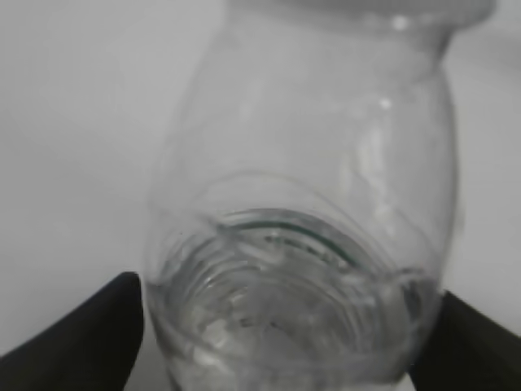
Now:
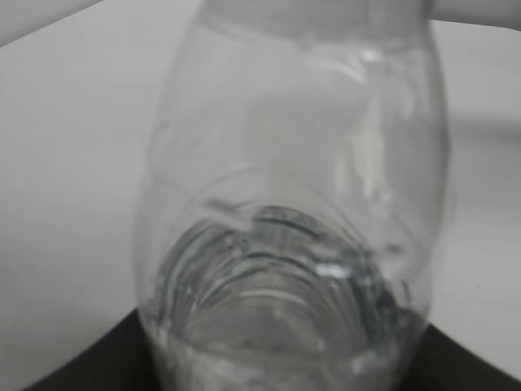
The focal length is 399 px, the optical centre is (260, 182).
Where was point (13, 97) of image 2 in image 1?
out of view
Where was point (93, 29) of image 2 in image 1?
out of view
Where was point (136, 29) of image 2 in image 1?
out of view
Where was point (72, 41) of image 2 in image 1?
out of view
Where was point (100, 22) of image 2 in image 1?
out of view
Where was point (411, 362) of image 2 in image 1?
on the gripper
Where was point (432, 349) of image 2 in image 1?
on the gripper
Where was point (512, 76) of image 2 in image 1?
out of view
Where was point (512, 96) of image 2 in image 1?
out of view
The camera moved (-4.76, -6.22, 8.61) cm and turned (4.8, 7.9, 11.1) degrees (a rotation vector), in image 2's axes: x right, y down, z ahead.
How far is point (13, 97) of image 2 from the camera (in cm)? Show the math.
Same point in image 1: out of view, so can't triangulate
Depth by eye: about 35.5 cm
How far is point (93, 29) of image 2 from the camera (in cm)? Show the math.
Same point in image 1: out of view, so can't triangulate
Depth by eye: about 48.9 cm
